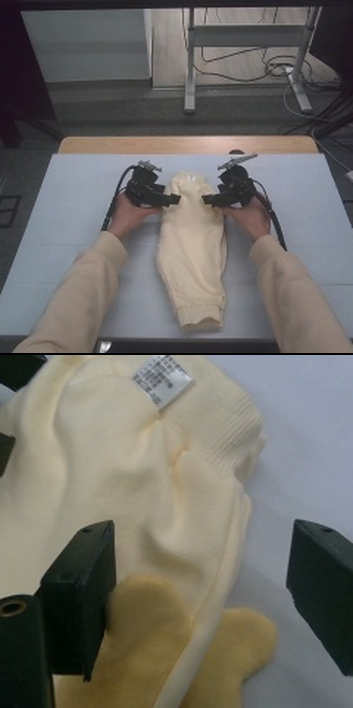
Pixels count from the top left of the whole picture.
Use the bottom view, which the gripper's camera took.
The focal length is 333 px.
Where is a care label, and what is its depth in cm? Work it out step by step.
Location: (162, 378)
Opposite edges: (147, 393), (178, 364)
Apparent span = √((178 − 147)² + (393 − 364)²) = 42 px
Real span ≈ 1.6 cm
Distance = focal length × real span / apparent span = 333 × 1.6 / 42 = 12.7 cm
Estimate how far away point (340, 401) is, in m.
0.17
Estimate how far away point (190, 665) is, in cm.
8.2
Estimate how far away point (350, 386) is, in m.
0.17
